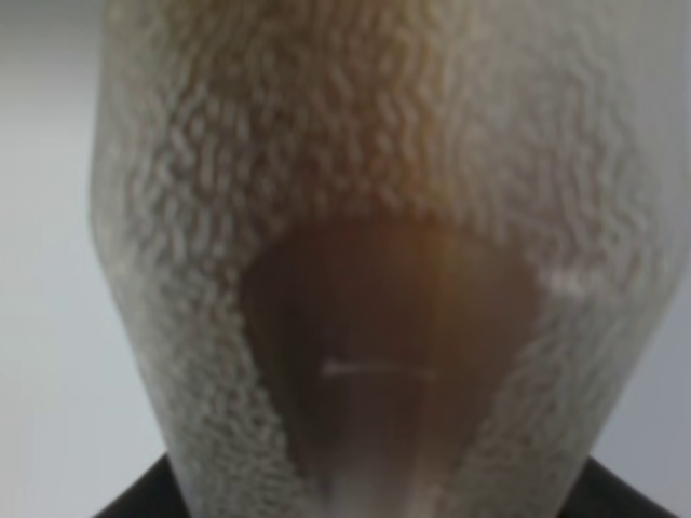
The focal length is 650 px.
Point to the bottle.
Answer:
(367, 162)

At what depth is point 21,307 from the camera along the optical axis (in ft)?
0.600

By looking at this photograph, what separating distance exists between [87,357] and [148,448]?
0.181 feet

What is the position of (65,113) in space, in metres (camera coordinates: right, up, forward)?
(-0.073, 0.039, 0.172)

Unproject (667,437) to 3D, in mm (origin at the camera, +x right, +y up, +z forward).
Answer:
(135, -72, 273)

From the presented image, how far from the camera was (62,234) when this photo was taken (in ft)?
0.604

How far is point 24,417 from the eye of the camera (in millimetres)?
197

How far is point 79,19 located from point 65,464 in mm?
140

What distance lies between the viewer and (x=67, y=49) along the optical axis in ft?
0.543

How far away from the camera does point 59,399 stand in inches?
8.05

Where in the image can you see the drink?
[389, 336]

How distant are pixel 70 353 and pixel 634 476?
9.07 inches

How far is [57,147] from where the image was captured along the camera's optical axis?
0.174 metres

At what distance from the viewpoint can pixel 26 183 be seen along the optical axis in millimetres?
172

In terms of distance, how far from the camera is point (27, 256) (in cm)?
18.0
